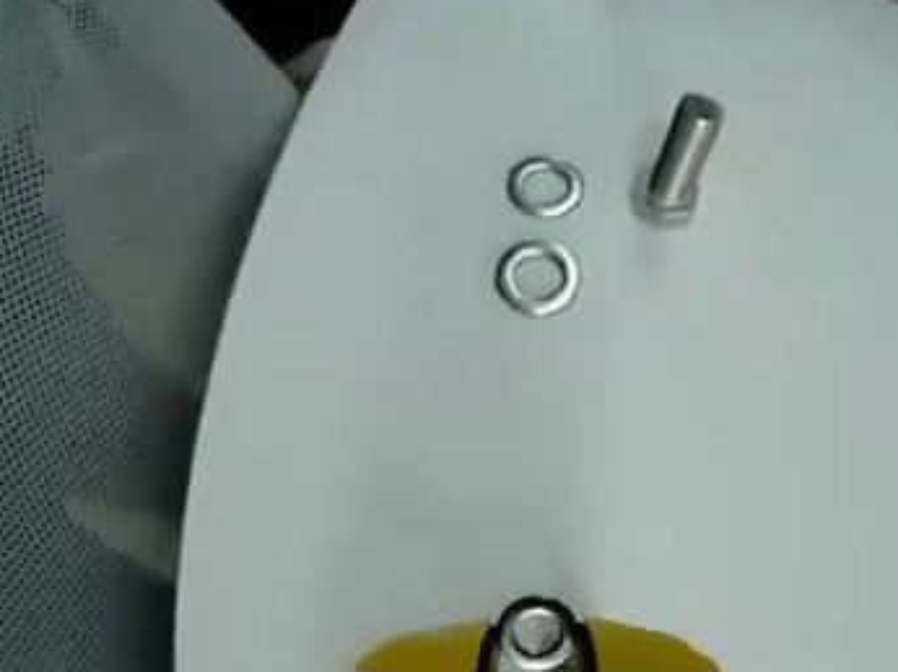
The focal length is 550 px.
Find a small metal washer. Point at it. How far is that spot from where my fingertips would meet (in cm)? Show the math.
Where the fingertips would meet: pixel (562, 603), depth: about 12.8 cm
Small metal washer: pixel (535, 304), depth: about 22.8 cm
Ahead = object depth - fingertip depth = 22.8 - 12.8 = 10.0 cm
Right of the fingertips: about -0.3 cm
Down from the fingertips: about -8.6 cm
Distance = sqrt(ahead^2 + right^2 + down^2) = sqrt(10.0^2 + (-0.3)^2 + (-8.6)^2) = 13.2 cm
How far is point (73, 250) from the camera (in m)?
0.168
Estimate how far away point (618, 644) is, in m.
0.092
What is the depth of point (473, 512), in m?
0.201
